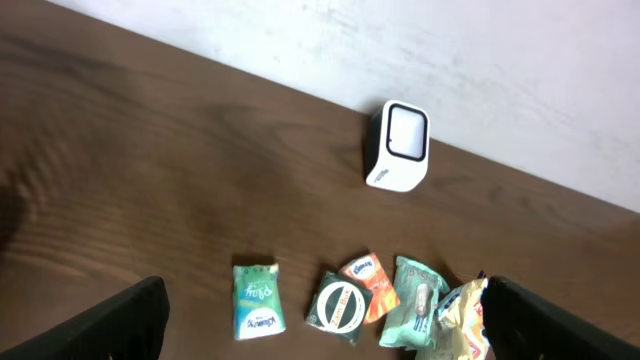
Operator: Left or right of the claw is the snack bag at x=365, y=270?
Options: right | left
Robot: right
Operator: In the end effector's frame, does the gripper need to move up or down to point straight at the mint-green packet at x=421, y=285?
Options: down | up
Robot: down
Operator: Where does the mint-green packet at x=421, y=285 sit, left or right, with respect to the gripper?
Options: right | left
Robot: right
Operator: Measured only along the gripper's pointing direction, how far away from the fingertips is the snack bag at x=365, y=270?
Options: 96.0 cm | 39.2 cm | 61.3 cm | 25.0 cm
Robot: 25.0 cm
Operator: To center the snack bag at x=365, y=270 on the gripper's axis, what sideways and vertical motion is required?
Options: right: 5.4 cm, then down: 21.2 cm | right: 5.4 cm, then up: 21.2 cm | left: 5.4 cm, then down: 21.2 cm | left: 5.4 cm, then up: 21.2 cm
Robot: right: 5.4 cm, then down: 21.2 cm
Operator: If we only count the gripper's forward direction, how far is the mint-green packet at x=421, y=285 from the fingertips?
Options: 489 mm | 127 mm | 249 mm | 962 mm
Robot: 249 mm
